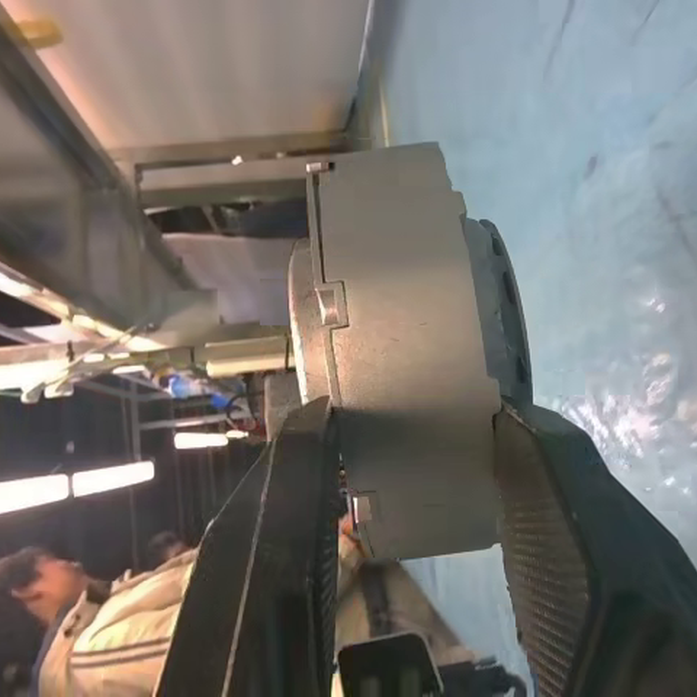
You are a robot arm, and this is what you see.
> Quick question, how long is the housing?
Approx. 7.5 cm.
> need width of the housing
Approx. 4.2 cm.
